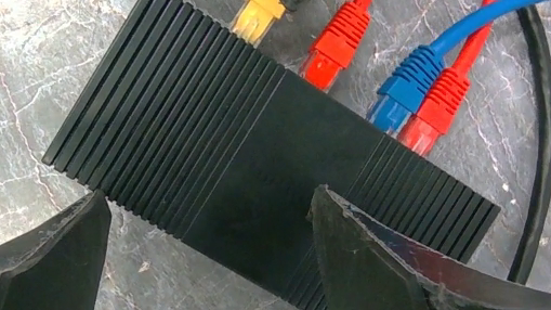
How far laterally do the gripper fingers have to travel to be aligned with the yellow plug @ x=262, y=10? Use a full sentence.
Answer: Centering the tool tip on the yellow plug @ x=262, y=10 calls for a sideways translation of 1.7cm right.
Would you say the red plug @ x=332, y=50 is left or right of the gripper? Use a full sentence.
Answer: The red plug @ x=332, y=50 is positioned to the gripper's right.
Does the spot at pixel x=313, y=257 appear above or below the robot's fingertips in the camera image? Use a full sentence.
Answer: In the camera image, the spot at pixel x=313, y=257 is below the robot's fingertips.
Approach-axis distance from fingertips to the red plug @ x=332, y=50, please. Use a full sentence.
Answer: Counting only the direction the gripper points, the red plug @ x=332, y=50 is ahead of the jaw tips by 4.3cm.
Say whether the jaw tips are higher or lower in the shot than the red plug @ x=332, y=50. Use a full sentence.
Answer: The jaw tips are lower in the shot.
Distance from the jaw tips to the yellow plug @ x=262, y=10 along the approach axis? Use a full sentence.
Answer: Ignoring sideways offset, the yellow plug @ x=262, y=10 is ahead of the fingertips along the approach axis by 4.8cm.
